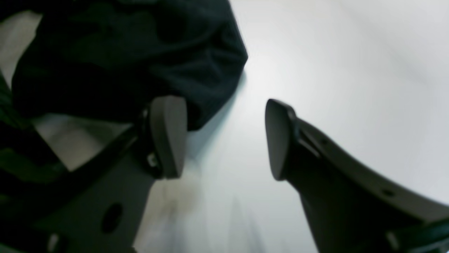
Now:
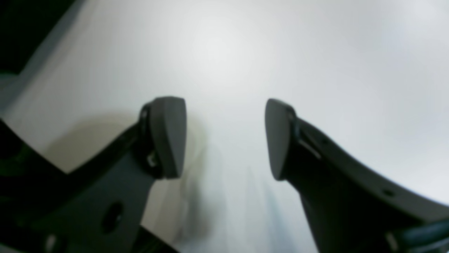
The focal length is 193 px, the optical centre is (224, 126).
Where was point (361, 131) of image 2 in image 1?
out of view
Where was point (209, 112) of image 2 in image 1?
[283, 213]
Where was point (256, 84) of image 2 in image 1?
hidden
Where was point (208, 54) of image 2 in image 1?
hidden
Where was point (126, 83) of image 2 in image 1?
[202, 168]
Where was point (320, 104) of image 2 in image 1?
hidden
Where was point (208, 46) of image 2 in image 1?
hidden
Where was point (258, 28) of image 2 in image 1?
[333, 123]
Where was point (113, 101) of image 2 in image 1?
[187, 186]
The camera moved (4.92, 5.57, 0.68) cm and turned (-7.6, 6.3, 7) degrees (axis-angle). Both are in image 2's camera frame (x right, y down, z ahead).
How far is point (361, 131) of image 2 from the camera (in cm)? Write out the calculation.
In image 1: out of view, so can't triangulate
Depth: about 15.8 cm
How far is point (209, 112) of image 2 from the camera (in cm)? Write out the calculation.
In image 1: (283, 213)
Lens distortion: small
Corrected for the turn = (283, 213) rotated by (7.6, -6.3, -7) degrees = (266, 176)
Disparity in y = 176 - 112 = 64 px
Pixels from centre = 176 - 126 = 50 px
Depth = (focal length * move down - pixels from centre * move ahead) / disparity = (193 * 5.57 - 50 * 0.68) / 64 = (1075.01 - 34) / 64 = 1041.01 / 64 = 16.3 cm
